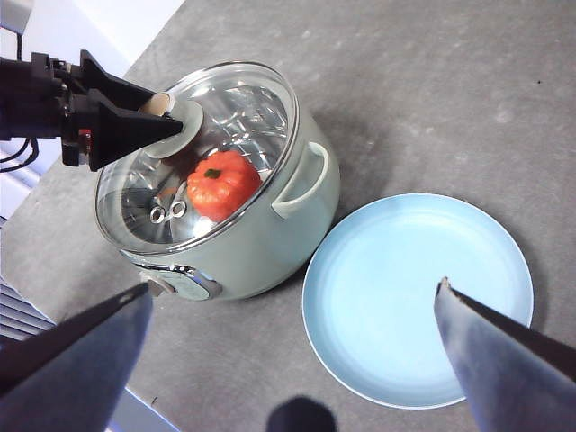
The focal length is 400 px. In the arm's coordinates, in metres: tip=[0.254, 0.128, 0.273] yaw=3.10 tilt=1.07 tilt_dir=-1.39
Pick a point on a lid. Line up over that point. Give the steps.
Lid: at (199, 153)
Going straight down, the gripper lands: below the image
Gap right in the image ≈ -0.192 m
Gap up in the image ≈ 0.301 m
Image right, in the arm's axes = (cos(yaw), sin(yaw)) = (cos(3.10), sin(3.10)) = (-0.999, 0.042)
Image up, in the arm's axes = (-sin(yaw), cos(yaw)) = (-0.042, -0.999)
Move = gap right * image right + gap up * image up = -0.192 * (-0.999, 0.042) + 0.301 * (-0.042, -0.999) = (0.179, -0.309) m
Goal = tip + move = (0.254, 0.128) + (0.179, -0.309) = (0.433, -0.181) m
Length of the move = sqrt(0.179^2 + (-0.309)^2) = 0.357 m
Lined up before moving (within 0.02 m)? 0.357 >= 0.02, so no
